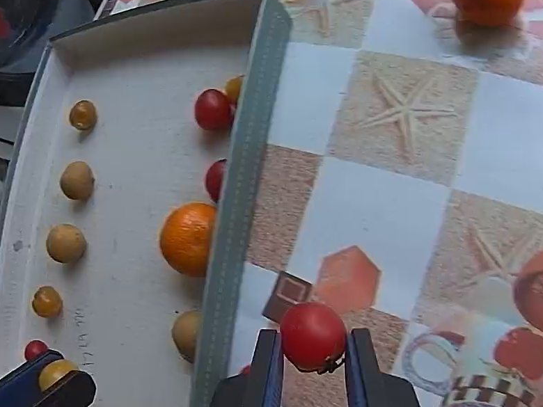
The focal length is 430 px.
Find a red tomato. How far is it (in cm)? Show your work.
Pixel: (312, 331)
Opposite edges: (312, 302), (312, 371)
Span in pixels = 371 - 302 = 69 px
Actual span ≈ 2.0 cm
Distance from the camera = focal length · actual span / span in pixels = 430 · 2.0 / 69 = 12.5 cm
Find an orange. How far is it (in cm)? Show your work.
Pixel: (188, 227)
Opposite edges: (180, 272), (190, 203)
Span in pixels = √((190 - 180)² + (272 - 203)²) = 70 px
Actual span ≈ 3.3 cm
Distance from the camera = focal length · actual span / span in pixels = 430 · 3.3 / 70 = 20.3 cm
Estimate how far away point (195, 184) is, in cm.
23.4
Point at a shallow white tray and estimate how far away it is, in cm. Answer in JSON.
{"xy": [141, 64], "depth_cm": 26.8}
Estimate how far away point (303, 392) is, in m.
0.201
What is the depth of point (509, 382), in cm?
16.7
